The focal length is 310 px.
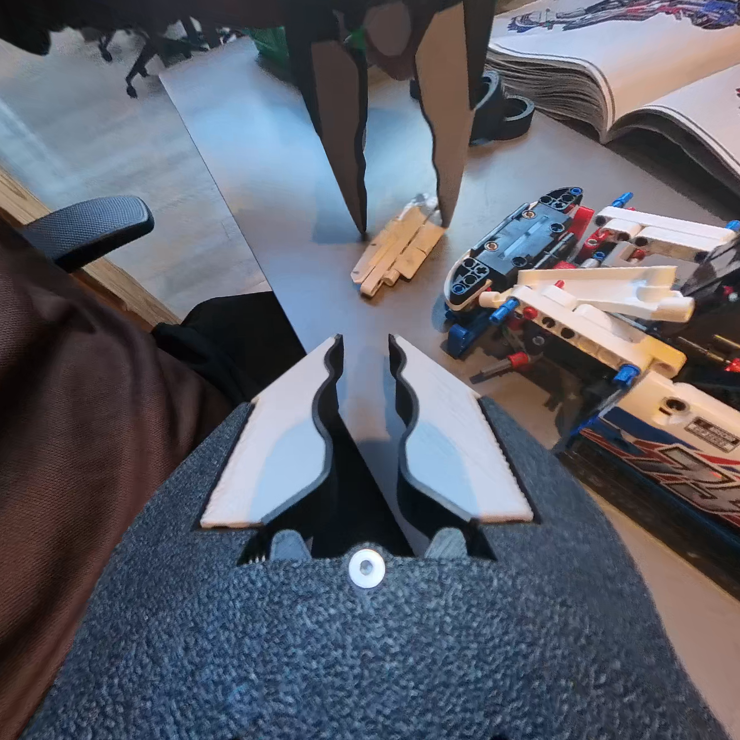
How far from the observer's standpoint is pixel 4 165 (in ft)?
6.837

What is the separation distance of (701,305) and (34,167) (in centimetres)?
323.7

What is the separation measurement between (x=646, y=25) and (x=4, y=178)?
39.19 inches

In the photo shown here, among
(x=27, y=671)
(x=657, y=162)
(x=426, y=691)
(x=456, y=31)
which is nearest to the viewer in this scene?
(x=426, y=691)

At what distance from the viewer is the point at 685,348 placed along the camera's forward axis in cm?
11.2

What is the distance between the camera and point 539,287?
143 millimetres

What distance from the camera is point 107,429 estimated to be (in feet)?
0.559

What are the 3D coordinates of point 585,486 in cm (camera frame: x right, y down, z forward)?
(9.5, 5.2, 13.7)

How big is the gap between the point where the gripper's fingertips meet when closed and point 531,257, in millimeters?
91

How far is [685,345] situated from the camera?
0.363 ft

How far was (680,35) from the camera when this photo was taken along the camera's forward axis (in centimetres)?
23.2

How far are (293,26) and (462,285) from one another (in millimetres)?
156

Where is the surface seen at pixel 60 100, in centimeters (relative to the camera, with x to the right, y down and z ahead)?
(-252.5, -219.8, 253.1)

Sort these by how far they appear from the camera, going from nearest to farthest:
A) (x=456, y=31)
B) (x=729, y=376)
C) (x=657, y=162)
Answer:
1. (x=729, y=376)
2. (x=456, y=31)
3. (x=657, y=162)

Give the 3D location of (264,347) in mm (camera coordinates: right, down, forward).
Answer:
(-114, -24, 337)

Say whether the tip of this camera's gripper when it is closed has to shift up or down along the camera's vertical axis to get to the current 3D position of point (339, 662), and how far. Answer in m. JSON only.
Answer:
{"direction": "down", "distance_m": 0.053}

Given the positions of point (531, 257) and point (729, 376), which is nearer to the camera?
point (729, 376)

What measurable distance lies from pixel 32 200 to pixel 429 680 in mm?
1007

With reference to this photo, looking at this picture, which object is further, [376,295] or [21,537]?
[376,295]

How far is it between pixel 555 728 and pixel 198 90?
1.990 ft

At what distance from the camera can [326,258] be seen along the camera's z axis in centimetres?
23.0

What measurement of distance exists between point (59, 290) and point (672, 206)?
0.411 metres

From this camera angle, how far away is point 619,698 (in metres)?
0.039

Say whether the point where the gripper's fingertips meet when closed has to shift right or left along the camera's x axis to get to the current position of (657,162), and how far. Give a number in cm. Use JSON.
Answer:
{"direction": "right", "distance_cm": 20.8}

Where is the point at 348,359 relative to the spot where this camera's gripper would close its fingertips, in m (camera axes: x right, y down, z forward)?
(-0.012, 0.007, 0.035)

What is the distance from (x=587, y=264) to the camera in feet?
0.527

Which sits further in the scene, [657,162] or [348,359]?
[657,162]
